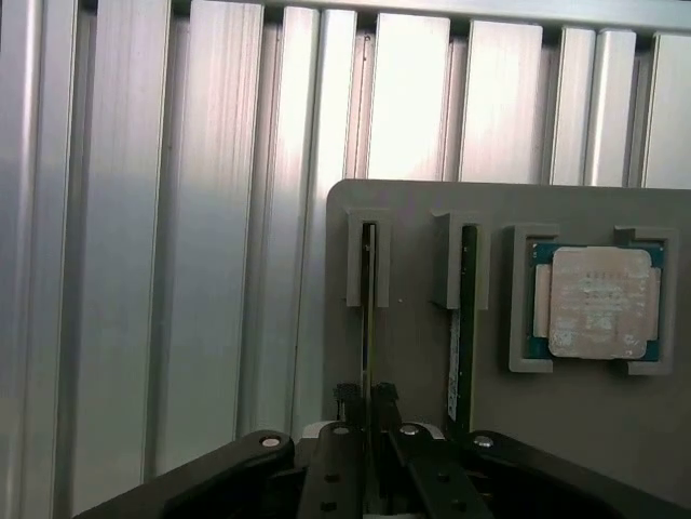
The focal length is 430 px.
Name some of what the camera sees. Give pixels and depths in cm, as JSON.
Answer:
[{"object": "grey holder", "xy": [411, 216], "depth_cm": 17.4}, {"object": "square silver CPU chip", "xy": [599, 300], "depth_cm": 16.2}, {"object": "ram", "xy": [367, 291], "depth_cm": 15.6}]

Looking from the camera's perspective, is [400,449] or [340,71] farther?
[340,71]

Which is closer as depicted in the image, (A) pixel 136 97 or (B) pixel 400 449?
(B) pixel 400 449

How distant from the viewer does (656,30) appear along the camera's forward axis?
0.181m

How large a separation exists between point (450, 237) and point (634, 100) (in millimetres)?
110

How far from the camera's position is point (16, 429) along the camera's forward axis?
18.6cm

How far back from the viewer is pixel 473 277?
151 millimetres

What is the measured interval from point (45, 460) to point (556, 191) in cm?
24.9

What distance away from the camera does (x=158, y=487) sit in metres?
0.081

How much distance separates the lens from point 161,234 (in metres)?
0.184

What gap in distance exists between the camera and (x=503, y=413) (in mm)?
175

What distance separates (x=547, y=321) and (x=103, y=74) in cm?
21.2

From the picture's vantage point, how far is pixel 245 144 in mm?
183

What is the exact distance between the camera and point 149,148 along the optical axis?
18.3 cm

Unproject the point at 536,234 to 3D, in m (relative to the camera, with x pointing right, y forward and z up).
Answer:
(0.074, 0.164, 0.012)

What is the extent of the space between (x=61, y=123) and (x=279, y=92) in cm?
9.6

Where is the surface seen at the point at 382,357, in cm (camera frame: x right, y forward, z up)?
(1.6, 17.5, -3.8)
